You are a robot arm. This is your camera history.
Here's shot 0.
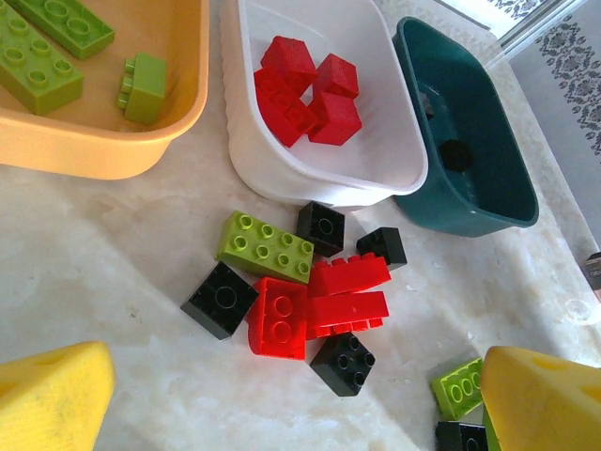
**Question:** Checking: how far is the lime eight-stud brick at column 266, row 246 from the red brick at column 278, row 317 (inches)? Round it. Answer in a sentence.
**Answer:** The segment joining the lime eight-stud brick at column 266, row 246 and the red brick at column 278, row 317 has a length of 2 inches.

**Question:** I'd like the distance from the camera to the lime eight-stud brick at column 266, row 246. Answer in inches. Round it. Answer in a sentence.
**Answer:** The estimated depth of the lime eight-stud brick at column 266, row 246 from the camera is 10 inches.

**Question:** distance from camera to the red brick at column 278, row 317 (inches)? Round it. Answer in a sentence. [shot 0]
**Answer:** Looking through the camera, the red brick at column 278, row 317 is about 9 inches away.

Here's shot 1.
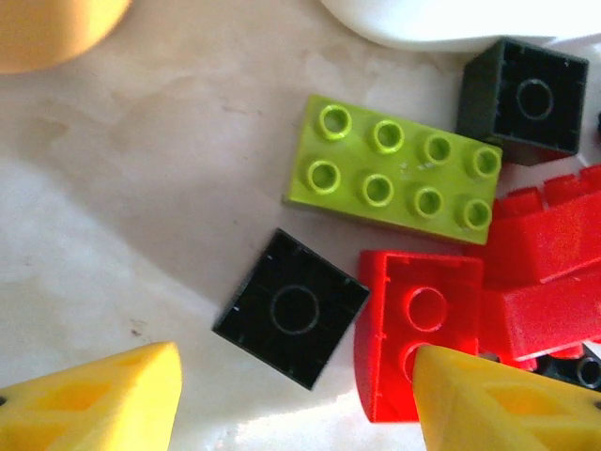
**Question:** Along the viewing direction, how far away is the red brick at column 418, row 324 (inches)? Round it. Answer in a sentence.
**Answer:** The camera sees the red brick at column 418, row 324 at a depth of 4 inches.

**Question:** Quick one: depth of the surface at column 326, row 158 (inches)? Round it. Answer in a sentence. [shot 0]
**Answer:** Looking through the camera, the surface at column 326, row 158 is about 13 inches away.

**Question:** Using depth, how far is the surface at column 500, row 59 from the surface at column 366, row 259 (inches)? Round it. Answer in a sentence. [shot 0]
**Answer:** The real-world distance between the surface at column 500, row 59 and the surface at column 366, row 259 is approximately 27 inches.

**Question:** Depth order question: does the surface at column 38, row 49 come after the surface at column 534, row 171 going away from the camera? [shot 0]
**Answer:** No

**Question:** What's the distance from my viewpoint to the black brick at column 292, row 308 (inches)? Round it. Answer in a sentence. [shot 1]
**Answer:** The distance between the lens and the black brick at column 292, row 308 is 4 inches.

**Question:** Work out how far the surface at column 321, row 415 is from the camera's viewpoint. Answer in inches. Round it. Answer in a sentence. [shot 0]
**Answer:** The z-distance from the camera to the surface at column 321, row 415 is 10 inches.

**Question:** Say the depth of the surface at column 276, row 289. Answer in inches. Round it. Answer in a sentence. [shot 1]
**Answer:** The camera is separated from the surface at column 276, row 289 by 4 inches.

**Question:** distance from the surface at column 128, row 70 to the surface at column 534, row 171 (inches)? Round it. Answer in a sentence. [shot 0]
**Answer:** The real-world distance between the surface at column 128, row 70 and the surface at column 534, row 171 is approximately 24 inches.

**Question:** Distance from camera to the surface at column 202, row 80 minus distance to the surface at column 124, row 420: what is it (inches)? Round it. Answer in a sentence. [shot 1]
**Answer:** Along the viewing axis, the surface at column 202, row 80 lies beyond the surface at column 124, row 420 by 2 inches.

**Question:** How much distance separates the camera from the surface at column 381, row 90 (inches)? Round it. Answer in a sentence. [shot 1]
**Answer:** The range from the camera to the surface at column 381, row 90 is 5 inches.

